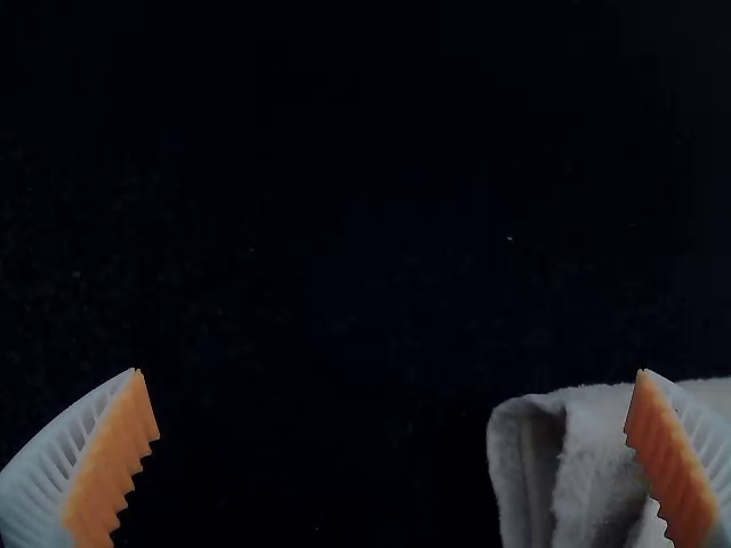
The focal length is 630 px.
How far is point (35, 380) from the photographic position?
16.4 cm

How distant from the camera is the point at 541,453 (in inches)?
8.41

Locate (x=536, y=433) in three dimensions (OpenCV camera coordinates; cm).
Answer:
(4.9, 5.3, 21.7)

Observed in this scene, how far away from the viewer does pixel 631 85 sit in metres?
0.374

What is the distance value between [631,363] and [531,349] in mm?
57

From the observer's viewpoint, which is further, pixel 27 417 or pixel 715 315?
pixel 715 315

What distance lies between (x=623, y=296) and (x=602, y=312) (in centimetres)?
1.9

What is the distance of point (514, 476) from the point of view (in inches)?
8.35

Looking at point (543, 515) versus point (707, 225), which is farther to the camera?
point (707, 225)

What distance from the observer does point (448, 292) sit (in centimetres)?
24.1

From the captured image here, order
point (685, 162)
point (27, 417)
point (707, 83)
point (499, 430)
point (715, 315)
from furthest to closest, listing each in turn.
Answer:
point (707, 83) → point (685, 162) → point (715, 315) → point (499, 430) → point (27, 417)

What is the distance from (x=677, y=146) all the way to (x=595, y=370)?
0.196 m

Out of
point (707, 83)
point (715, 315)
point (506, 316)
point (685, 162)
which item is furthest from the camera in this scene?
point (707, 83)

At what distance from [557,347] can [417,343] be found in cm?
6.4

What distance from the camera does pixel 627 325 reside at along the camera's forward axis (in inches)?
10.84

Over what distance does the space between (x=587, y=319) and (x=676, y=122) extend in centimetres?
20.2

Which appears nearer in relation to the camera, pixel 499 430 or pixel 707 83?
pixel 499 430

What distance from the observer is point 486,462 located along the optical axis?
8.54 inches

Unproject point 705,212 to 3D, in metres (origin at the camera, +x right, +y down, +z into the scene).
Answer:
(0.192, -0.045, 0.348)

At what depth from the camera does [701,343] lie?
0.295 metres

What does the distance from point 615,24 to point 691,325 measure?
242mm

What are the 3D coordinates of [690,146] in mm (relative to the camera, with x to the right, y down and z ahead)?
(198, -94, 375)

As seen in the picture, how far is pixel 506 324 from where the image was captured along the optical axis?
0.246 meters
